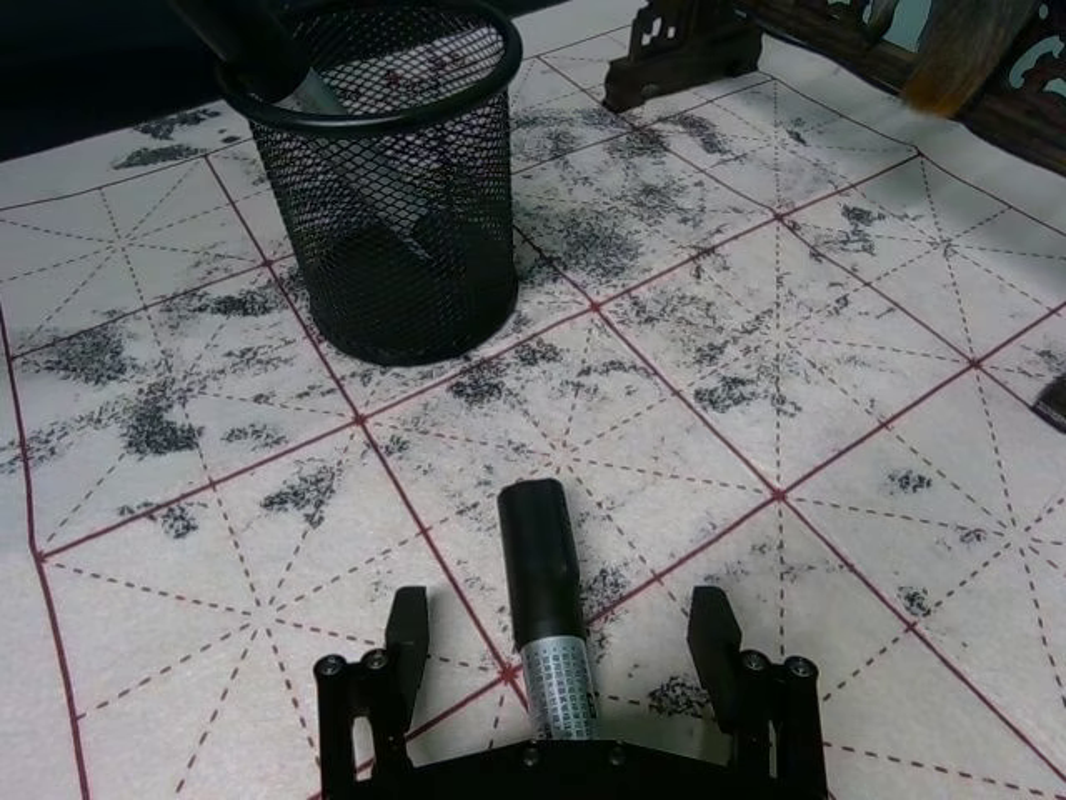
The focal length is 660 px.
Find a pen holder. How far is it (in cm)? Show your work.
Location: (393, 187)
Opposite edges: (270, 181), (510, 184)
Size in the image = √((510 - 270)² + (184 - 181)²) = 240 px
Actual size ≈ 7.4 cm
Depth = focal length × actual size / size in the image = 660 × 7.4 / 240 = 20.4 cm
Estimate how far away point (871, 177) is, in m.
0.311
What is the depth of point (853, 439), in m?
0.217
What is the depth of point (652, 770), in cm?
10.6
